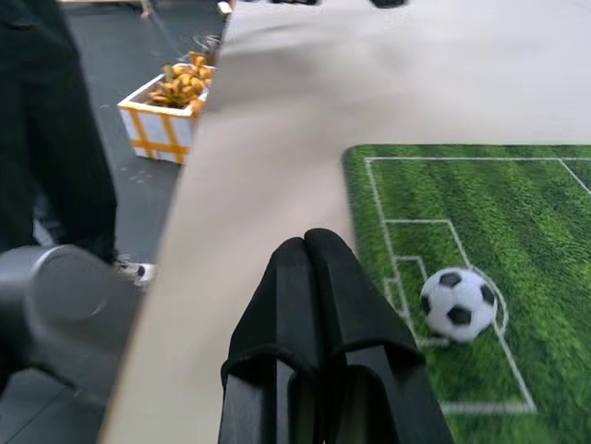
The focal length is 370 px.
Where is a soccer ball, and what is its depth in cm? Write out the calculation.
Pixel: (458, 301)
Edge pixels: (431, 329), (483, 278)
Span in the image = √((483 - 431)² + (329 - 278)²) = 73 px
Real span ≈ 2.4 cm
Depth = focal length · real span / span in the image = 370 · 2.4 / 73 = 12.2 cm
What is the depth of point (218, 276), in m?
0.148
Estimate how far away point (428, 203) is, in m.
0.172
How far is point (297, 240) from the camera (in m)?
0.090
